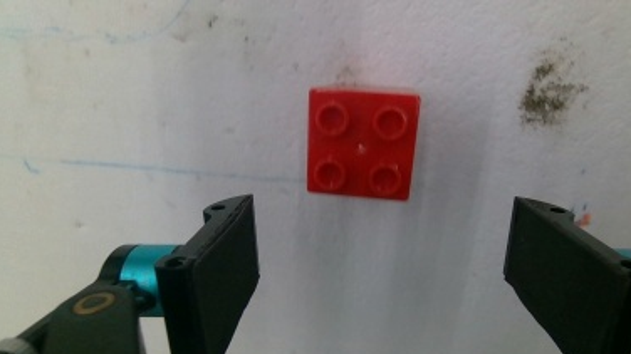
<question>How wide does the hand have to open to take the brick located at <365, 145>? A rough figure will do. Spell it out.</question>
<answer>three centimetres</answer>
